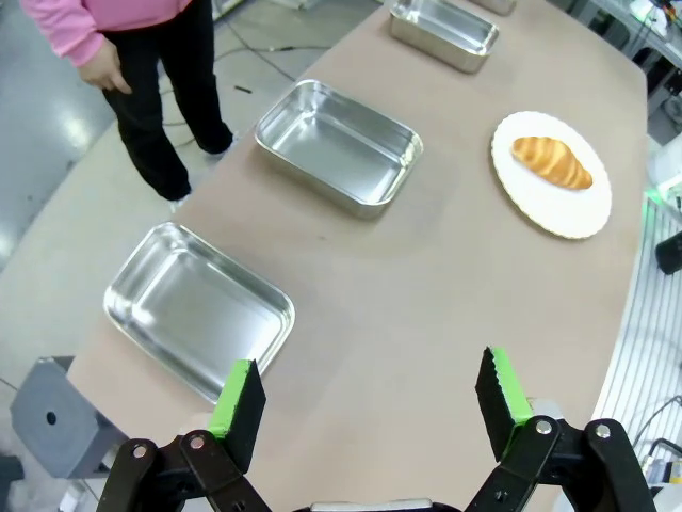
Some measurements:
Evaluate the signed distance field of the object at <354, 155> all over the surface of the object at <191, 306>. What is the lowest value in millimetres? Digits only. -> 121
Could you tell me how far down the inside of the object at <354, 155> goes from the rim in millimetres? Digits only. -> 50
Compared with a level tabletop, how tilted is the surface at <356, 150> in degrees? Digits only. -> 1
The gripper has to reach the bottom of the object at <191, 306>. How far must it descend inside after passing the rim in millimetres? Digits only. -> 51
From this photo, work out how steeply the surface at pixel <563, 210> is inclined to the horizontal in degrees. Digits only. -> 5
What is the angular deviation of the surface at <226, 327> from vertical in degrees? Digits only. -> 89
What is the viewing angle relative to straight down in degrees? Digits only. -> 21
